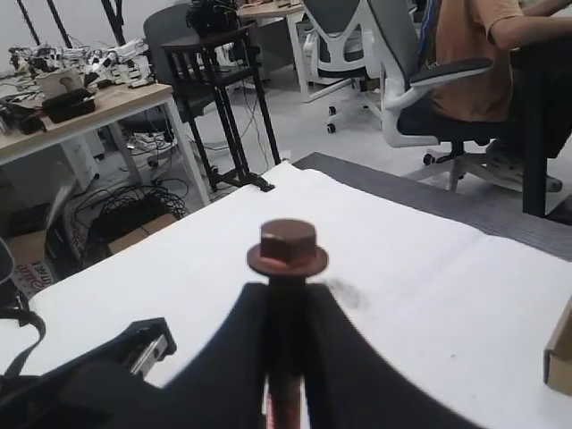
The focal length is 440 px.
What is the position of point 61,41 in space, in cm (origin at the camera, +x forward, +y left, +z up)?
(350.9, 179.4, 122.0)

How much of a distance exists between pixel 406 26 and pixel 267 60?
2.595 metres

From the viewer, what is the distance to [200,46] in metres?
1.933

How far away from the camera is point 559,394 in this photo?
1.130 ft

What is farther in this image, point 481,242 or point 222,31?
point 222,31

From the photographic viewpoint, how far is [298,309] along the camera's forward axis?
0.342ft

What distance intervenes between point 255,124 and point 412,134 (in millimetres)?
1605

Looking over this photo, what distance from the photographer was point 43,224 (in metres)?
1.763

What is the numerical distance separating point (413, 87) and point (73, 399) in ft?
5.015

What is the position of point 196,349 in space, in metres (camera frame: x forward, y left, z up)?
(0.473, 0.097, -0.166)

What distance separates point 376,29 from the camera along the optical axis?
4.965ft

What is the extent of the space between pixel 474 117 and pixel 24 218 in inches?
72.28

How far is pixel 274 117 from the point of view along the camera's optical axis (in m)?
3.393

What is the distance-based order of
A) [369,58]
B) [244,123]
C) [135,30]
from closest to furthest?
[369,58]
[244,123]
[135,30]

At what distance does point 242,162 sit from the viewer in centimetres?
230.3

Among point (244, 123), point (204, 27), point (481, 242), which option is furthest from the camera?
point (244, 123)

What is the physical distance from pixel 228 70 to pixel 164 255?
1.715 metres

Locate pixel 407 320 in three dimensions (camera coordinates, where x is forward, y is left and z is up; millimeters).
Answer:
(442, -121, -126)

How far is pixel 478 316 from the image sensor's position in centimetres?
42.7

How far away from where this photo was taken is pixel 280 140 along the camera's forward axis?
115.68 inches

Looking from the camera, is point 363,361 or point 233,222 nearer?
point 363,361

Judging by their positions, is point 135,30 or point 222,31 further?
point 135,30

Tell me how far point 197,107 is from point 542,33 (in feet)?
5.667
